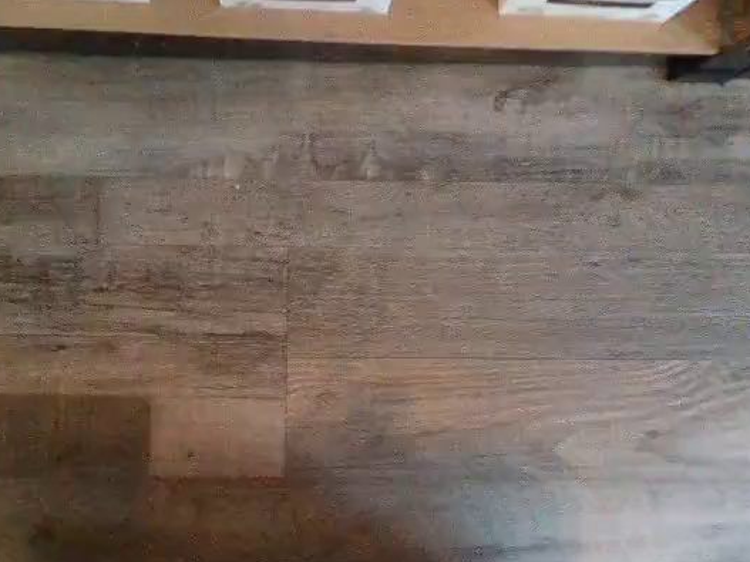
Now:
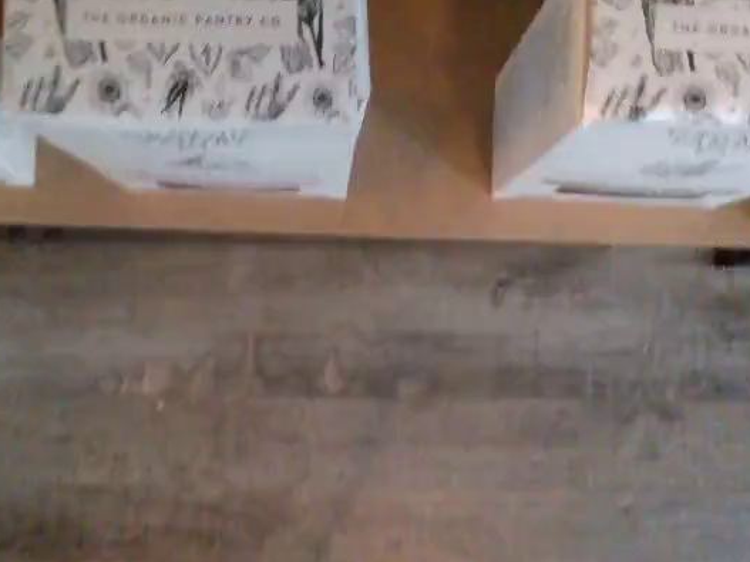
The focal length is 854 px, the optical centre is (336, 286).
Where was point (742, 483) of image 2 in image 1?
[682, 246]
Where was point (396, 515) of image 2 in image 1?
[419, 270]
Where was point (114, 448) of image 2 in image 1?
[203, 218]
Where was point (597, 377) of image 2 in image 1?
[574, 166]
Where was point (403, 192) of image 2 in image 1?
[431, 7]
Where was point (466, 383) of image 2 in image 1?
[473, 170]
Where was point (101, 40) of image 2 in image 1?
out of view
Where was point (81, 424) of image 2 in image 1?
[178, 199]
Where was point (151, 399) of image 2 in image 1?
[230, 181]
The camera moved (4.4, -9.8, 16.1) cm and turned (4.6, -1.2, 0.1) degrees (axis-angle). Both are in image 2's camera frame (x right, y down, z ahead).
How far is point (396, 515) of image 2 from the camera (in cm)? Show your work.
Same point in image 1: (419, 270)
Lens distortion: small
With the camera's turn undone = (419, 270) rotated by (-4.6, 1.2, -0.1) degrees = (437, 339)
Shift in y = 339 - 515 = -176 px
Pixels from centre = 339 - 286 = 53 px
Depth = (focal length * move down - pixels from centre * move ahead) / shift = (854 * (-9.8) - 53 * 16.1) / (-176) = (-8369.2 - 853.3) / (-176) = -9222.5 / (-176) = 52.4 cm
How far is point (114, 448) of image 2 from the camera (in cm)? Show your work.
Same point in image 1: (203, 218)
Lens distortion: small
With the camera's turn undone = (203, 218) rotated by (-4.6, 1.2, -0.1) degrees = (222, 287)
Shift in y = 287 - 448 = -161 px
Pixels from centre = 287 - 286 = 1 px
Depth = (focal length * move down - pixels from centre * move ahead) / shift = (854 * (-9.8) - 1 * 16.1) / (-161) = (-8369.2 - 16.1) / (-161) = -8385.3 / (-161) = 52.1 cm
